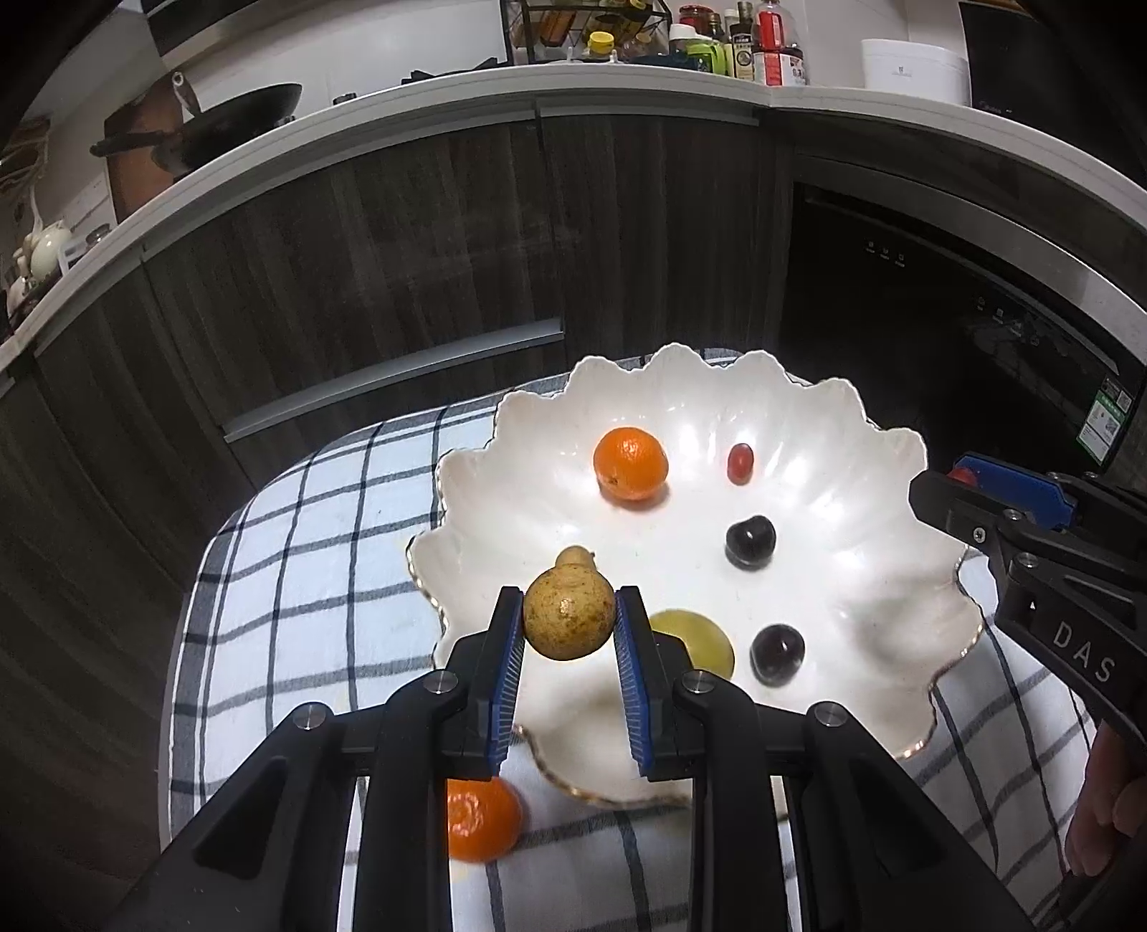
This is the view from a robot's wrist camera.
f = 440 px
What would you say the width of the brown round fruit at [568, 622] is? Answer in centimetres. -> That'd be about 2.5 cm.
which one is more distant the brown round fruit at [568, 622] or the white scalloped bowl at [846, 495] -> The white scalloped bowl is further away.
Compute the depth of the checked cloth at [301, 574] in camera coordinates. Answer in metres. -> Approximately 0.264 m.
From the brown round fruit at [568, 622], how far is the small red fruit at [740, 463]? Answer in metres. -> Somewhere around 0.213 m.
